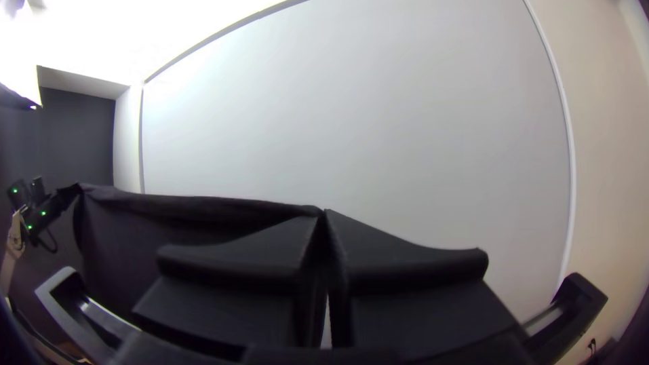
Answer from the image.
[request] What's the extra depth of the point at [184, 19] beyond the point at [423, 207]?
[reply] about 0.098 m
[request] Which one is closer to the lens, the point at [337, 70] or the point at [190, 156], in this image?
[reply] the point at [337, 70]
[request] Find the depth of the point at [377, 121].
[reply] about 0.623 m
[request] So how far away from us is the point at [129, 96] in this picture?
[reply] about 1.053 m
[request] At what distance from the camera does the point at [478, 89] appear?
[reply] about 0.521 m
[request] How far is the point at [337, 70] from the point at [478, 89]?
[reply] about 0.431 m
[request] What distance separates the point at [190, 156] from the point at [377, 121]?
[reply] about 0.746 m
